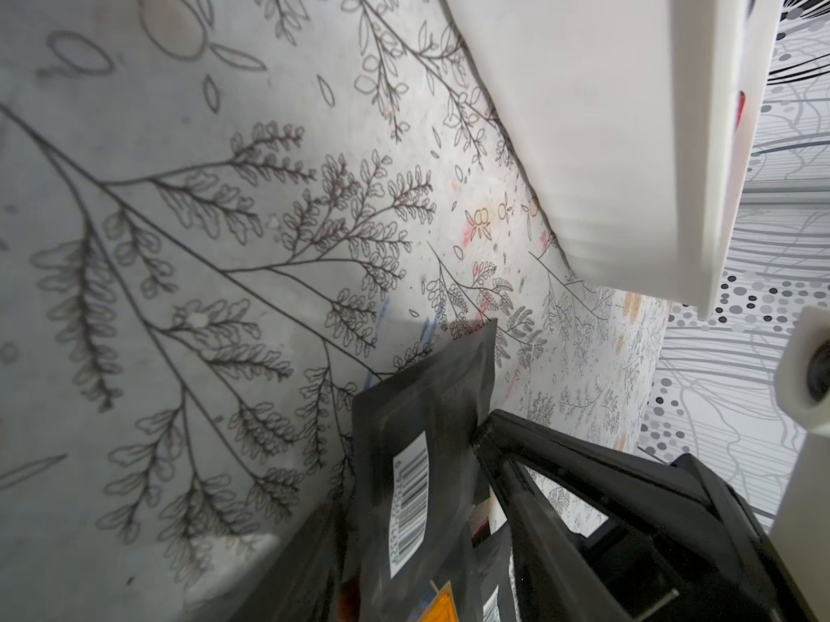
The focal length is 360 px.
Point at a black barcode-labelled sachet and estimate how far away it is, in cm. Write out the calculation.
Location: (410, 503)
Opposite edges: (406, 561), (413, 440)
Span in pixels = √((413 - 406)² + (561 - 440)²) = 121 px
Real span ≈ 3.4 cm
Distance = focal length · real span / span in pixels = 360 · 3.4 / 121 = 10.1 cm
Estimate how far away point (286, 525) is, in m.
0.088
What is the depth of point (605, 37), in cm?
7.7
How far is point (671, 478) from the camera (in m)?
0.129
